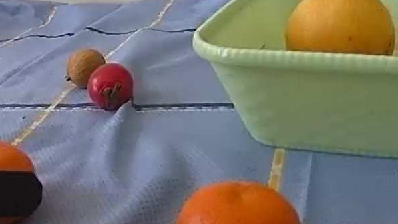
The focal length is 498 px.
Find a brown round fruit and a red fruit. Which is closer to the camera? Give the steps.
Brown round fruit: at (84, 62), depth: about 31.8 cm
Red fruit: at (111, 87), depth: about 28.1 cm
Compare the depths: 28.1 < 31.8
Closer to the camera: red fruit
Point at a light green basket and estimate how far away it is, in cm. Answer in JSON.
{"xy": [367, 113], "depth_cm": 20.1}
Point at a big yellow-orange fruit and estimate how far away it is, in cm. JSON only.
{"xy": [340, 17], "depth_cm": 25.5}
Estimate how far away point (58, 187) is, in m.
0.222
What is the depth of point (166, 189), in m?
0.210
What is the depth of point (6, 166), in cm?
19.8
